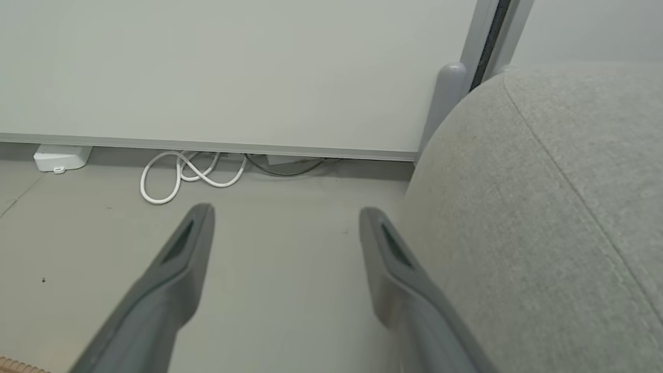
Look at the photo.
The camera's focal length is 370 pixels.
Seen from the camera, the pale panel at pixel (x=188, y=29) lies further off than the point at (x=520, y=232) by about 13.3in.
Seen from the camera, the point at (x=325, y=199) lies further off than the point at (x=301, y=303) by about 6.8in.
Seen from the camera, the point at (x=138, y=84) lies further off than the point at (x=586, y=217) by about 16.2in.
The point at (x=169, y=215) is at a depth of 24.3in.
